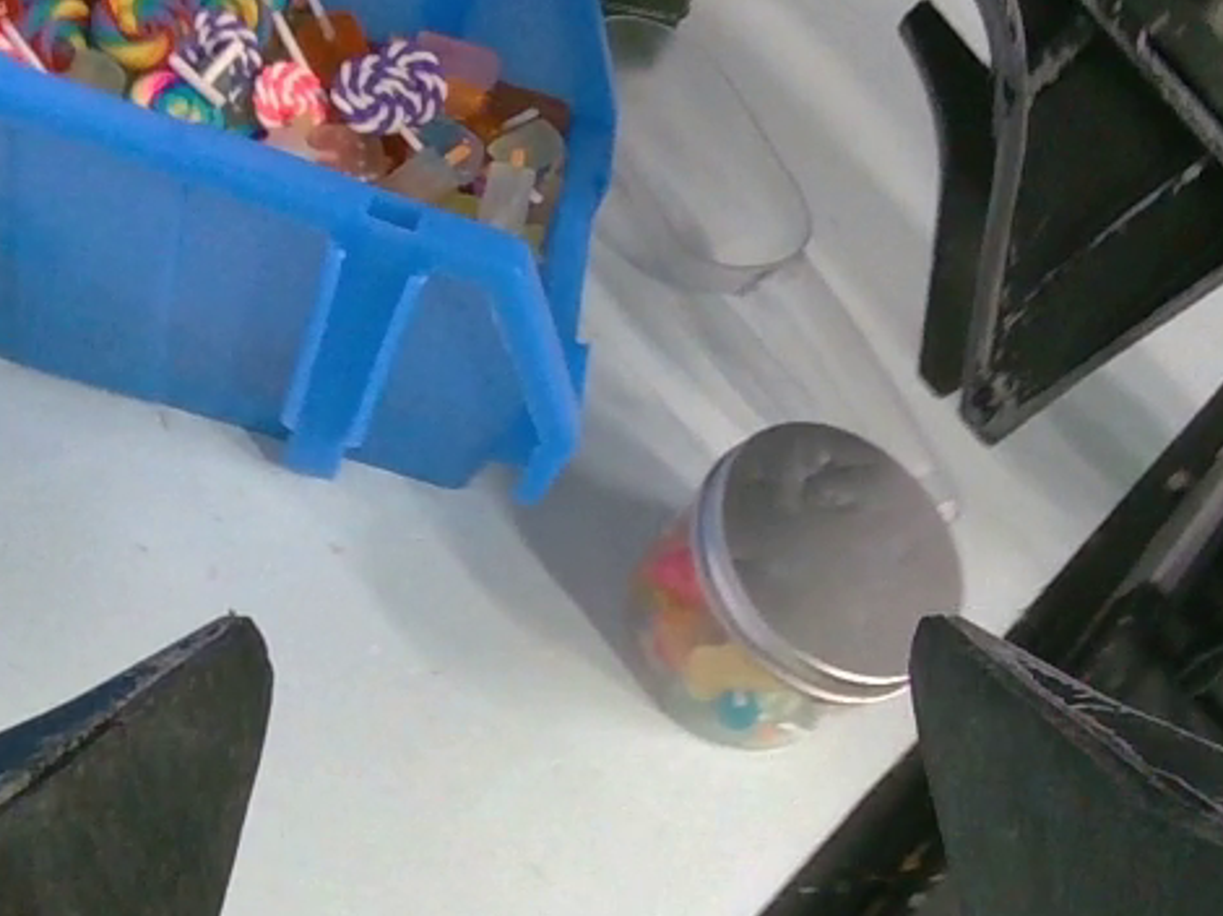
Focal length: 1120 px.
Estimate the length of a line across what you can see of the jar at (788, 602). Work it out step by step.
True size ≈ 10.1 cm
Edges: (689, 727), (899, 465)
Apparent size = √((899 - 689)² + (727 - 465)²) = 336 px
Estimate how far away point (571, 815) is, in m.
0.32
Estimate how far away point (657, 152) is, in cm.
47.7
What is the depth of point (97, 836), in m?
0.10
